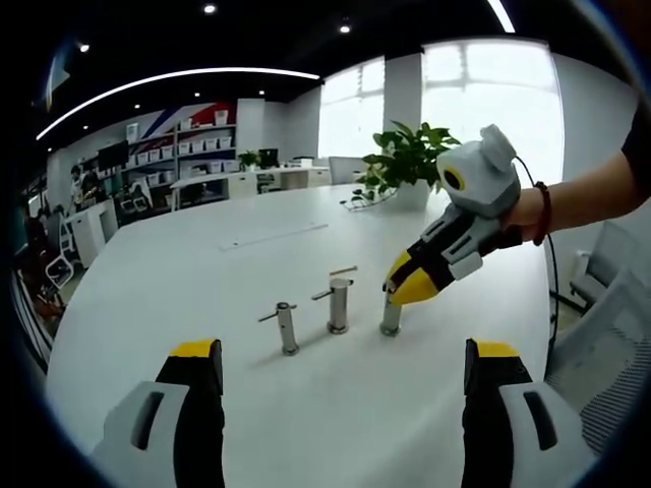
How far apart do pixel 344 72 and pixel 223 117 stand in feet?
9.78

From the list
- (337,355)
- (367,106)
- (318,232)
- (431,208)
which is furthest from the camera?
(367,106)

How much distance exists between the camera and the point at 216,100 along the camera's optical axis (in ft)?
12.44

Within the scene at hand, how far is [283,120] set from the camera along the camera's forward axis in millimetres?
5182

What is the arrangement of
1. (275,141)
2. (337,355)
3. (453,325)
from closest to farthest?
(337,355), (453,325), (275,141)

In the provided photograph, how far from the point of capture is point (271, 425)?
128 mm

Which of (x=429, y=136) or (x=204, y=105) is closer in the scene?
(x=429, y=136)

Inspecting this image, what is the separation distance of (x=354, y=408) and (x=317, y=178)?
341.5cm

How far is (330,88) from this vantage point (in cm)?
361.7

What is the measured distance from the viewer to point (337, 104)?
3562mm

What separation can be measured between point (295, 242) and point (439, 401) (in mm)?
415

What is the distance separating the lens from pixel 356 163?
181.5cm

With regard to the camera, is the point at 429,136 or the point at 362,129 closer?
the point at 429,136

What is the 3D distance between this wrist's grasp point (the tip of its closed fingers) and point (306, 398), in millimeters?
94

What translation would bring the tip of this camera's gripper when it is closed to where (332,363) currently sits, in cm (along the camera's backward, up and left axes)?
(-8.3, -6.0, 1.0)

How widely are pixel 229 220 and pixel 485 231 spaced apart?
2.261 feet

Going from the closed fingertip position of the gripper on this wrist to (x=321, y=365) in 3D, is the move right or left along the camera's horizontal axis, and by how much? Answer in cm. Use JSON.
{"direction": "left", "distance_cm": 2.0}

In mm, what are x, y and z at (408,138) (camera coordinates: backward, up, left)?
(-745, 431, -276)

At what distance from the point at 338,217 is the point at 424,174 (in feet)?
1.17

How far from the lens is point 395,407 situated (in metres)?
0.15

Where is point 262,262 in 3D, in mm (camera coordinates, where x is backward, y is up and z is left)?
(-388, -28, 142)

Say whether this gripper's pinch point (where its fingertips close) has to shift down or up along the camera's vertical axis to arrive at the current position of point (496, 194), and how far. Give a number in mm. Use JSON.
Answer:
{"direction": "up", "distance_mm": 105}

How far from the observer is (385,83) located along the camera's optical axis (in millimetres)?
2496

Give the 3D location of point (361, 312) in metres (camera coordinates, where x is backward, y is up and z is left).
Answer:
(-0.274, -0.085, -0.030)

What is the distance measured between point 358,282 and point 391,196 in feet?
2.36

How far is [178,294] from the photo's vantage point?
0.898ft

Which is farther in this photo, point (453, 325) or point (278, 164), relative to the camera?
point (278, 164)
